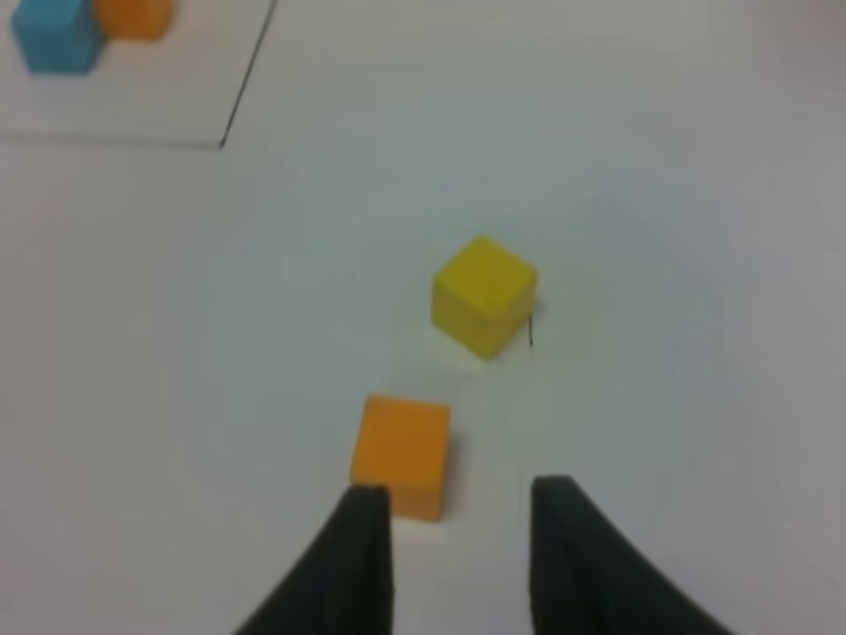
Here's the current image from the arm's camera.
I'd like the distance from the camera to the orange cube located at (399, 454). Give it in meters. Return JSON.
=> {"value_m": 0.359}
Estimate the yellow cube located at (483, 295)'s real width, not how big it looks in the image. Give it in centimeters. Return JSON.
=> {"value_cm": 5.4}
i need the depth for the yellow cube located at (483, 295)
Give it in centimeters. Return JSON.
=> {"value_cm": 40.9}
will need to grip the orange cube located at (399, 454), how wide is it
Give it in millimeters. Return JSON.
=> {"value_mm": 41}
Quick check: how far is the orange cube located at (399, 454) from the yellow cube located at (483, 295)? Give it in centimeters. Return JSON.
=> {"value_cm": 9.7}
